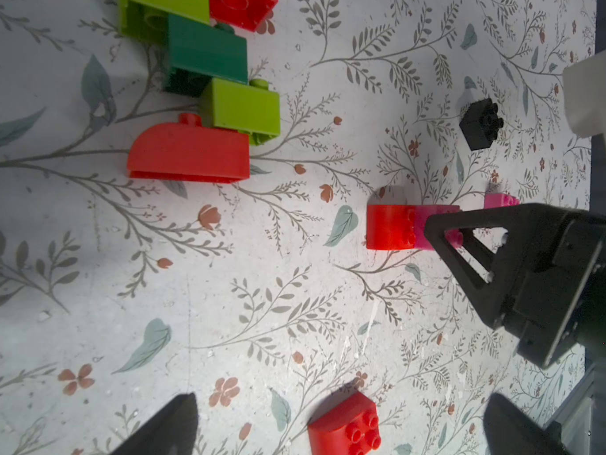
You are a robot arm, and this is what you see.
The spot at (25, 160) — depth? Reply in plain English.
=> Looks like 13.3 centimetres.
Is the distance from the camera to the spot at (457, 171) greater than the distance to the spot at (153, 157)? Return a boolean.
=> True
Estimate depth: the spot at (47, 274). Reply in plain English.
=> Its depth is about 13.7 centimetres.
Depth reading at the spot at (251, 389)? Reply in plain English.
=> Roughly 18.2 centimetres from the viewpoint.
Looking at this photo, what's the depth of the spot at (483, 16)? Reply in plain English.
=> It's about 28.9 centimetres away.
